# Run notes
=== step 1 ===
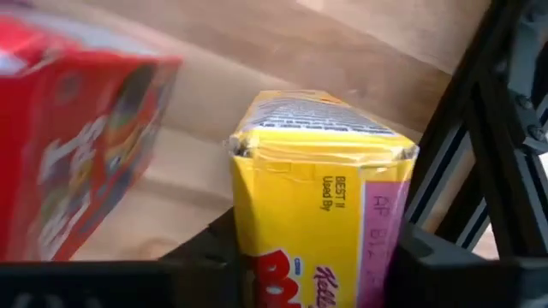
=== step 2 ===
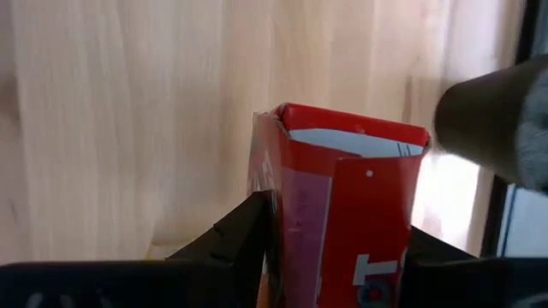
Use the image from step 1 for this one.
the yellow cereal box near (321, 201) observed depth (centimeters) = 6
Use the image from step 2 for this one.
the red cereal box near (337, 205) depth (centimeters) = 6
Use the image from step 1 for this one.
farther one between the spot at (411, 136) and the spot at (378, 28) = spot at (411, 136)
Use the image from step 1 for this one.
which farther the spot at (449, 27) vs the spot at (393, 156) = spot at (449, 27)
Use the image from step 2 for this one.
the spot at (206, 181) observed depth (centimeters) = 20
